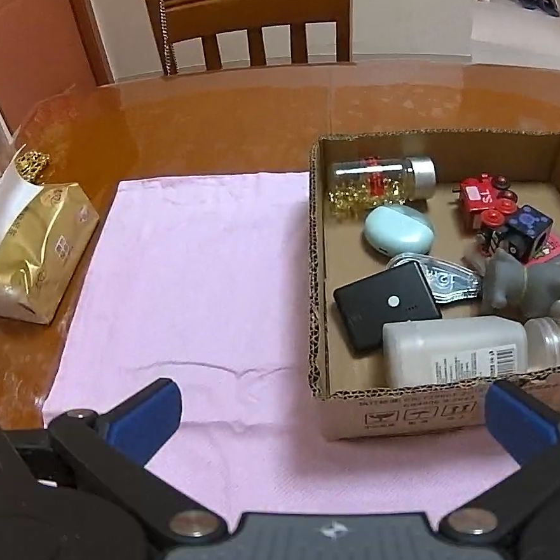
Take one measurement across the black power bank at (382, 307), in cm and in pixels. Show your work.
True size ≈ 6.7 cm
Endpoints: (342, 325), (428, 288)
Size in the image = √((428 - 342)² + (325 - 288)²) = 94 px
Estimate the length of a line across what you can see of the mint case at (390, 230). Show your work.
True size ≈ 5.8 cm
Endpoints: (362, 234), (433, 226)
Size in the image = √((433 - 362)² + (234 - 226)²) = 71 px
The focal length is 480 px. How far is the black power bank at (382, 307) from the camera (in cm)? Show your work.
Depth = focal length × true size / size in the image = 480 × 6.7 / 94 = 34.2 cm
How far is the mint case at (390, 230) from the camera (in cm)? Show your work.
Depth = focal length × true size / size in the image = 480 × 5.8 / 71 = 39.2 cm
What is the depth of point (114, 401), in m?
0.324
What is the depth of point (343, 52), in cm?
81.6
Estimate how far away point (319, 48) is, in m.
2.052
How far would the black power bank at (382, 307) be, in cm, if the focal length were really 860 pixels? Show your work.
Depth = focal length × true size / size in the image = 860 × 6.7 / 94 = 61.3 cm
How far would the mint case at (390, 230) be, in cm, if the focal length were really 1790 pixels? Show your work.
Depth = focal length × true size / size in the image = 1790 × 5.8 / 71 = 146.2 cm
